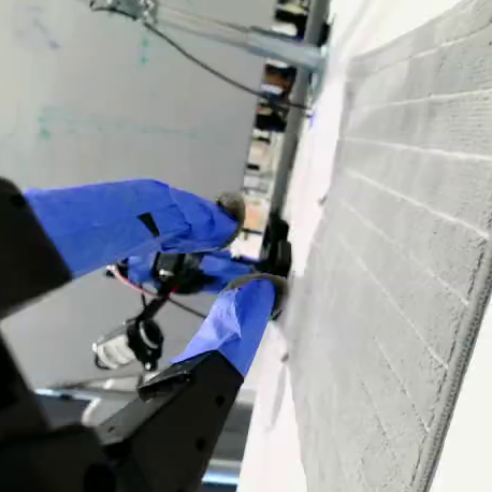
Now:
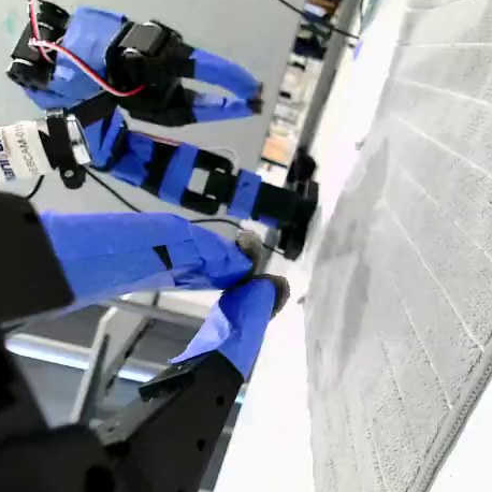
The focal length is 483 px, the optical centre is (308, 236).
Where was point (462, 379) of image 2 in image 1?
[434, 400]
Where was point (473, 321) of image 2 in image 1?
[435, 343]
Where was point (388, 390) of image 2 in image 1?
[372, 427]
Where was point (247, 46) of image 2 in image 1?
[208, 125]
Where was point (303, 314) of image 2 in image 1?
[288, 371]
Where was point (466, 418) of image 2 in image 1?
[443, 438]
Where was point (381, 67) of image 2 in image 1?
[332, 129]
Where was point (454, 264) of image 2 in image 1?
[414, 295]
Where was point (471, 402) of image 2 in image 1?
[444, 421]
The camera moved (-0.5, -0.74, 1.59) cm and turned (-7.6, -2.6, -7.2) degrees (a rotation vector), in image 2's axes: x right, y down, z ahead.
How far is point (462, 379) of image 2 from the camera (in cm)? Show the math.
Match in image 1: (434, 400)
Lens distortion: small
Without the rotation = (434, 400) rotated by (7.6, 2.6, 7.2) degrees = (435, 348)
Disparity in y = 348 − 379 = -31 px
Pixels from centre = 348 − 236 = 112 px
Depth = (focal length × move down − pixels from centre × move ahead) ÷ disparity = (483 × (-0.74) − 112 × 1.59) ÷ (-31) = (-357.42 − 178.08) ÷ (-31) = -535.5 ÷ (-31) = 17.3 cm
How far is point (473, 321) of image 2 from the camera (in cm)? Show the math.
Match in image 1: (435, 343)
Lens distortion: small
Without the rotation = (435, 343) rotated by (7.6, 2.6, 7.2) degrees = (445, 295)
Disparity in x = 445 − 473 = -28 px
Pixels from centre = 445 − 308 = 137 px
Depth = (focal length × move right − pixels from centre × move ahead) ÷ disparity = (483 × (-0.5) − 137 × 1.59) ÷ (-28) = (-241.5 − 217.83) ÷ (-28) = -459.33 ÷ (-28) = 16.4 cm
